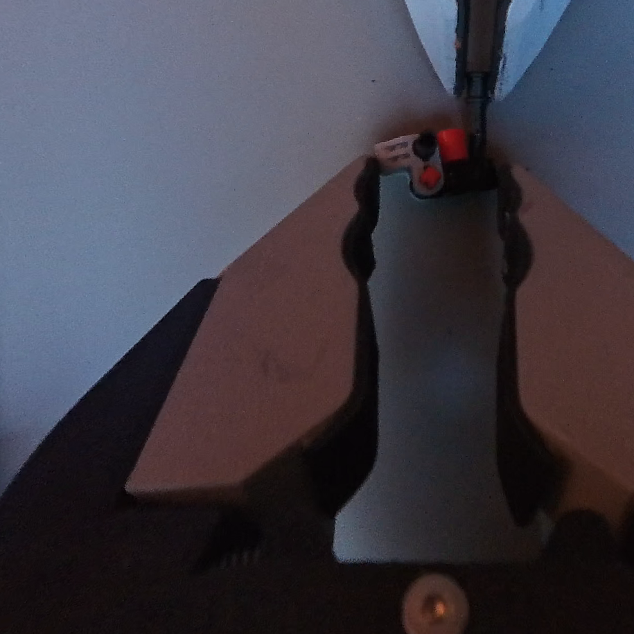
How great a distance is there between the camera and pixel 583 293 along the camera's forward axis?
0.084 meters

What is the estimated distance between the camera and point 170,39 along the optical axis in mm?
158

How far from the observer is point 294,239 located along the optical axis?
0.106m

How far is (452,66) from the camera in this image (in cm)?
12.7

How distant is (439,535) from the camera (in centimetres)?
15.5

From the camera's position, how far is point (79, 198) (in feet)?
0.541
